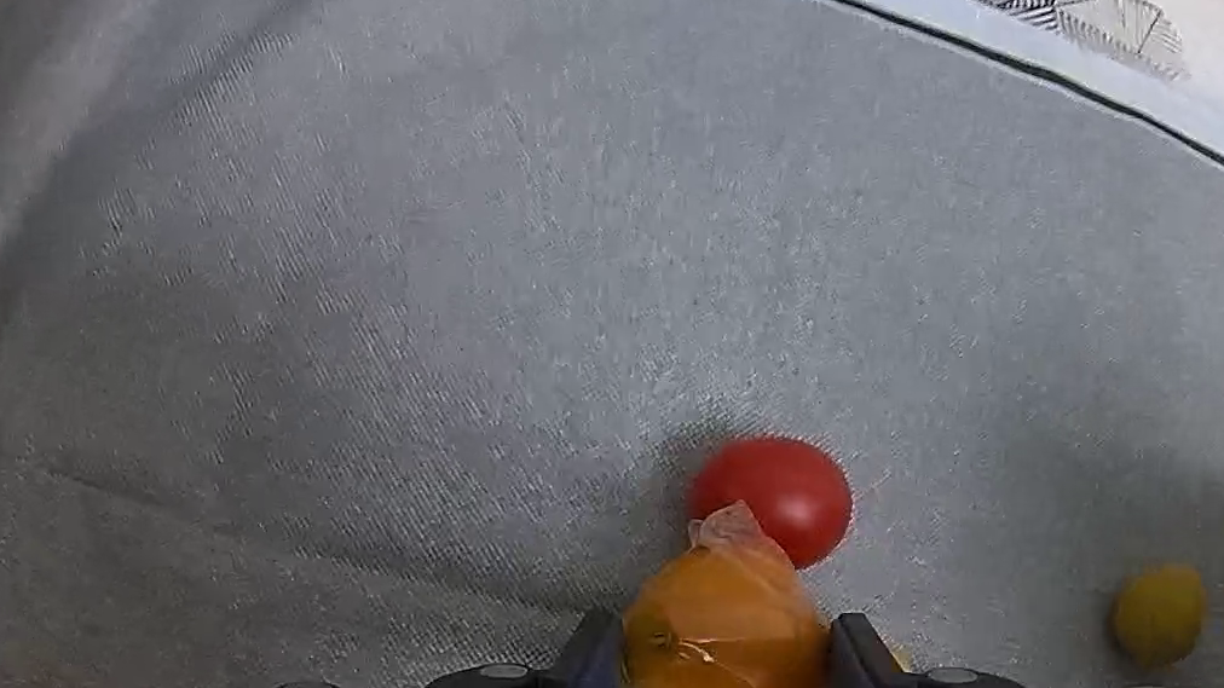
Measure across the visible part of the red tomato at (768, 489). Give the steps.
True size ≈ 3.4 cm
Edges: (705, 459), (848, 527)
Apparent size = √((848 - 705)² + (527 - 459)²) = 158 px
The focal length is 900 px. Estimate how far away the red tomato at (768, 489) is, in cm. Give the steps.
Distance = focal length · true size / apparent size = 900 · 3.4 / 158 = 19.4 cm
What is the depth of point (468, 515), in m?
0.185
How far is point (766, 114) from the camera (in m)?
0.245
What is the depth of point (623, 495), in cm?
19.8
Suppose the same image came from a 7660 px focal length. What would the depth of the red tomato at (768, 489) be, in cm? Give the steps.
Distance = focal length · true size / apparent size = 7660 · 3.4 / 158 = 164.8 cm
